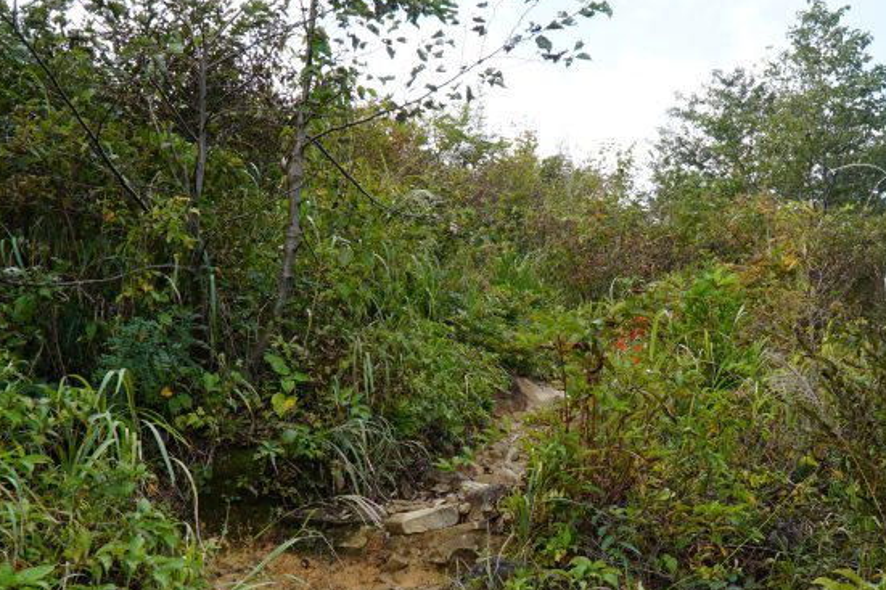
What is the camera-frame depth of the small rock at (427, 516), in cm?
462.5
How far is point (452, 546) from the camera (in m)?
4.441
